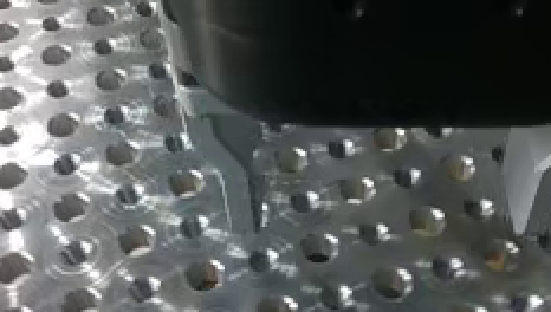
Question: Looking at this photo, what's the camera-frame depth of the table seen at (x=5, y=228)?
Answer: about 18.4 cm

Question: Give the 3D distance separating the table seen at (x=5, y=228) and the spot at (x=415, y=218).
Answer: about 10.2 cm

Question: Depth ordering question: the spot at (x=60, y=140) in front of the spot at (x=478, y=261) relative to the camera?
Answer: no

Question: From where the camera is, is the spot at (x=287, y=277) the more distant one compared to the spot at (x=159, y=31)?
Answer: no

